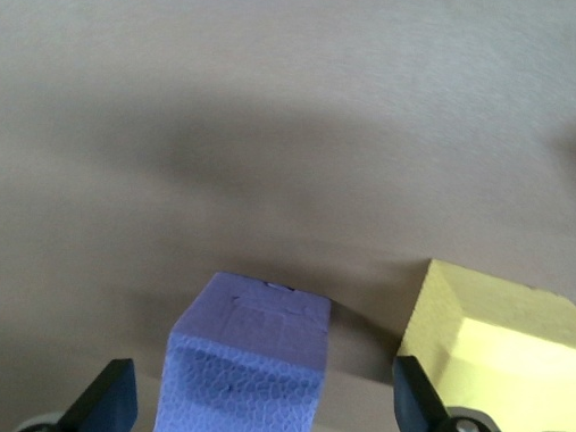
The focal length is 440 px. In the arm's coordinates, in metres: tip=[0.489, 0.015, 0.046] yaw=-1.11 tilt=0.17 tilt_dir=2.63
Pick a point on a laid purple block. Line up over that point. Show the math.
Laid purple block: pixel (242, 380)
Spot straight below the gripper: (265, 363)
Error right in the image ≈ -0.006 m
Error up in the image ≈ -0.001 m
Image right, in the arm's axes = (cos(yaw), sin(yaw)) = (cos(-1.11), sin(-1.11)) = (0.445, -0.896)
Image up, in the arm's axes = (-sin(yaw), cos(yaw)) = (0.896, 0.445)
Move = error right × image right + error up × image up = -0.006 × (0.445, -0.896) + (-0.001) × (0.896, 0.445) = (-0.004, 0.005) m
Target = tip + move = (0.489, 0.015) + (-0.004, 0.005) = (0.485, 0.020) m
Length of the move = √((-0.004)² + 0.005²) = 0.006 m
Lined up before moving (within 0.02 m)? 0.006 < 0.02, so yes
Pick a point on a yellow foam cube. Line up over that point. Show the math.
Yellow foam cube: pixel (508, 349)
Spot straight below the gripper: (265, 363)
Error right in the image ≈ 0.083 m
Error up in the image ≈ 0.015 m
Image right, in the arm's axes = (cos(yaw), sin(yaw)) = (cos(-1.11), sin(-1.11)) = (0.445, -0.896)
Image up, in the arm's axes = (-sin(yaw), cos(yaw)) = (0.896, 0.445)
Move = error right × image right + error up × image up = 0.083 × (0.445, -0.896) + 0.015 × (0.896, 0.445) = (0.050, -0.068) m
Target = tip + move = (0.489, 0.015) + (0.050, -0.068) = (0.539, -0.053) m
Length of the move = √(0.050² + (-0.068)²) = 0.084 m
Lined up before moving (within 0.02 m)? 0.084 ≥ 0.02, so no
